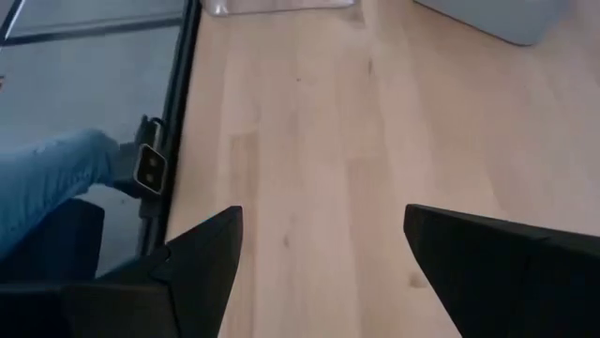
Query: Work out how far the gripper fingertips are from the grey bin at x=517, y=20.
(A) 210 mm (B) 379 mm
Result: (B) 379 mm
